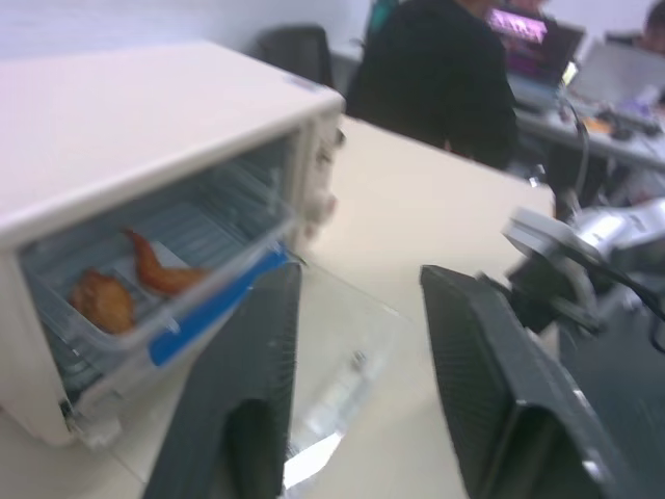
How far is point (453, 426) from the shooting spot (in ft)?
0.249

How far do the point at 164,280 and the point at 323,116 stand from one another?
0.650 feet

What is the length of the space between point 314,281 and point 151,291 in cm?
16.2

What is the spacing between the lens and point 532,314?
0.332 metres

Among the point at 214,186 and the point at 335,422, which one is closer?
the point at 335,422

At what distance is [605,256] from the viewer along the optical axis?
30.2 cm

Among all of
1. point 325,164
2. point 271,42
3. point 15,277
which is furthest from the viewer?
point 271,42

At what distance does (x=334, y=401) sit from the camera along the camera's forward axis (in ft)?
1.094

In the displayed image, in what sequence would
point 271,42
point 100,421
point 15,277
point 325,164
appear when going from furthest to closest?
point 271,42 > point 325,164 > point 100,421 > point 15,277

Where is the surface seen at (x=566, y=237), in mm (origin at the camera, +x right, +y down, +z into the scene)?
(173, -10, 299)

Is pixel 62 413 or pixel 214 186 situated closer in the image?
pixel 62 413

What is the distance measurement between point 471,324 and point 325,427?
0.278m

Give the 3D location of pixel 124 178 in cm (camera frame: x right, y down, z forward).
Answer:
(-11.2, -3.9, 21.8)

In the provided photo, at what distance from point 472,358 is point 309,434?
275 millimetres

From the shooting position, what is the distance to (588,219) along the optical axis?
318mm

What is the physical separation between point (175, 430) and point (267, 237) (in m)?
0.337

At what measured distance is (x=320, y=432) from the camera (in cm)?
31.4

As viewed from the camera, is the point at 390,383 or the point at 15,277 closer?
the point at 15,277

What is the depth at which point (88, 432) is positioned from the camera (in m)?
0.259

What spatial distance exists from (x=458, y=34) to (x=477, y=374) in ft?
3.431

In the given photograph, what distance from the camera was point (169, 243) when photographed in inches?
15.47

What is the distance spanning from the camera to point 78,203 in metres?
0.199

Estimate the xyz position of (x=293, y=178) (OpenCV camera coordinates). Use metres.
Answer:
(-0.037, -0.070, 0.392)
